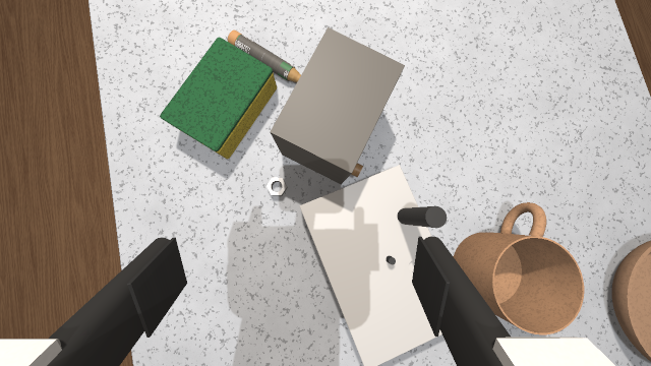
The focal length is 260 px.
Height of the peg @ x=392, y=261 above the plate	0.009 meters
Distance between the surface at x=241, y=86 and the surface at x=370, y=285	0.236 meters
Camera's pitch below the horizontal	83°
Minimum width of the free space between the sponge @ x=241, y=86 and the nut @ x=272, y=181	0.054 meters
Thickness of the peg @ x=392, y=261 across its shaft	0.007 meters
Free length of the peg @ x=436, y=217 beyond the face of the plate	0.066 meters
